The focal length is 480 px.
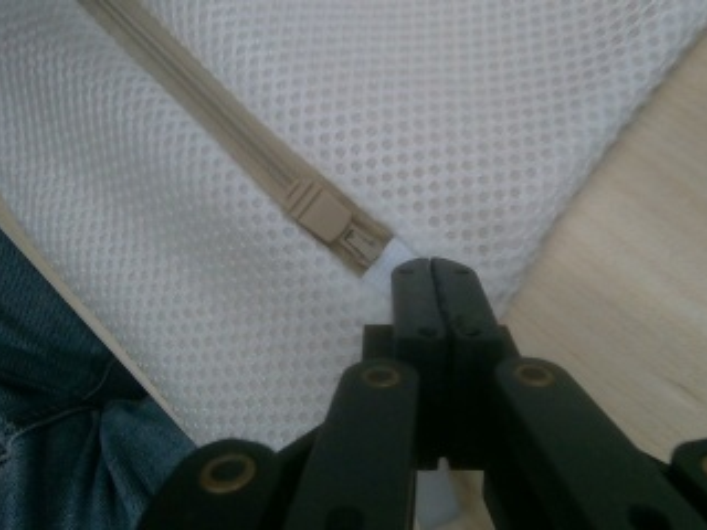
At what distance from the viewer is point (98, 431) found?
0.790ft

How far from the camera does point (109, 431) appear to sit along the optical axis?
9.32 inches

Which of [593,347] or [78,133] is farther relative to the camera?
[78,133]

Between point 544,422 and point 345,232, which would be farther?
point 345,232

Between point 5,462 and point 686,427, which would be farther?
point 5,462

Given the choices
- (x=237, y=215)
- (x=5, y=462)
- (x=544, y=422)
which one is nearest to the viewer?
(x=544, y=422)

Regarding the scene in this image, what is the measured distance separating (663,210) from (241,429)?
11.8cm

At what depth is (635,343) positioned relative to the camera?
0.372 ft

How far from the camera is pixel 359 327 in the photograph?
0.122 meters

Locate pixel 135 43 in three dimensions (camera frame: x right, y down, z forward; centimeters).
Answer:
(-6.5, -6.7, 14.8)

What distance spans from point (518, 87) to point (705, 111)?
0.047 meters

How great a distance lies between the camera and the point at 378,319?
0.121m

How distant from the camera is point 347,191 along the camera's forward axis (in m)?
0.128

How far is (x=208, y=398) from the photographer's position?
0.421 feet

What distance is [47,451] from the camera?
0.731 ft

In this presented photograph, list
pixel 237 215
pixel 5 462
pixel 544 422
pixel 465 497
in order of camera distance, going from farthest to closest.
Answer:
1. pixel 5 462
2. pixel 237 215
3. pixel 465 497
4. pixel 544 422

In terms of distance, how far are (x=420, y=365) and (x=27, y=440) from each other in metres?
0.221

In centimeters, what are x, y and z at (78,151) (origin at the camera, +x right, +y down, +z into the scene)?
(-8.2, -3.4, 14.9)

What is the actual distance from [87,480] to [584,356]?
22.1cm

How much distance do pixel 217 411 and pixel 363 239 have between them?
0.058m

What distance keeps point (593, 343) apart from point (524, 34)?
0.083 m

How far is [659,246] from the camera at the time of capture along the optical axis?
0.375 feet

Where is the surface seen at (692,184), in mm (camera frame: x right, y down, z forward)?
(85, -20, 114)
